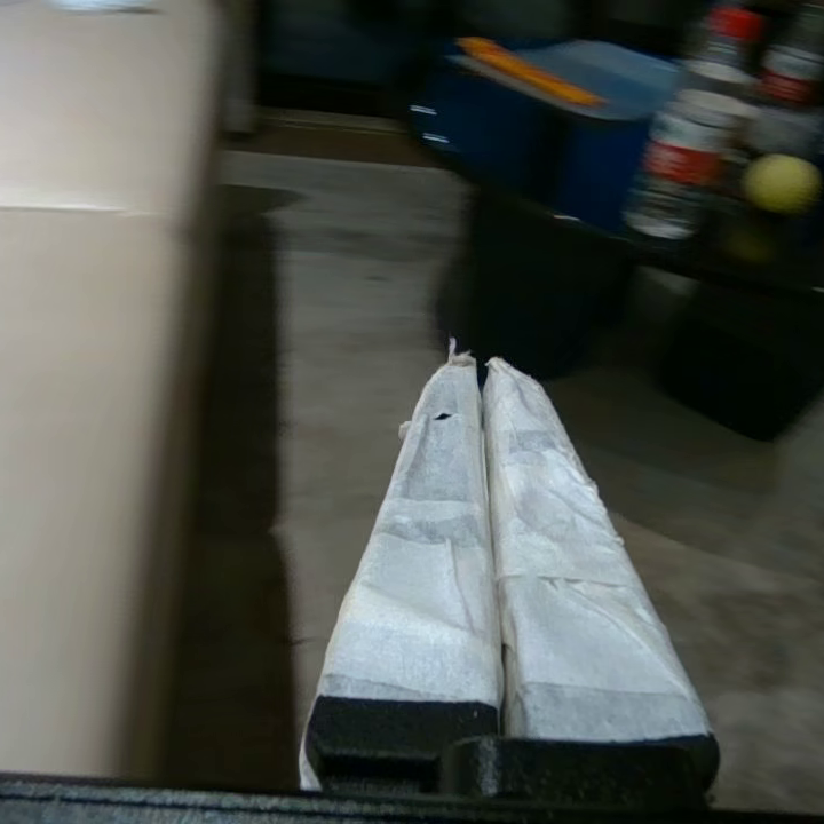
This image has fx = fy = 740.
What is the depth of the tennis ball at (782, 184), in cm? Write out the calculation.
Real span ≈ 8.3 cm
Edges: (745, 175), (818, 193)
Apparent span = sqrt((818 - 745)^2 + (193 - 175)^2) = 75 px
Depth = focal length * real span / apparent span = 740 * 8.3 / 75 = 81.9 cm
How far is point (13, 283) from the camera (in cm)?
55.1
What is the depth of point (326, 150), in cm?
195.0
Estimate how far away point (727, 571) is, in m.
1.024
